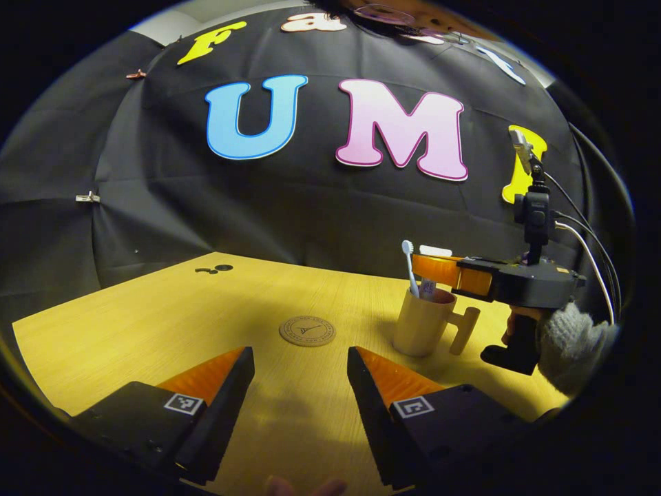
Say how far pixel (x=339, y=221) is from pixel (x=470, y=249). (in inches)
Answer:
~16.2 inches
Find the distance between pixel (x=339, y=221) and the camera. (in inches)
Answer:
Close to 24.3 inches.
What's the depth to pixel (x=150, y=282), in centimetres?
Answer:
40.5 centimetres, roughly.
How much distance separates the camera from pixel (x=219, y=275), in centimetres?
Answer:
53.3 centimetres.
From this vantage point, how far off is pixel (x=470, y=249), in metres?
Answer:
Pixel (x=470, y=249) sits about 0.569 metres away.
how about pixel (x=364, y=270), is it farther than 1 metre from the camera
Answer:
no
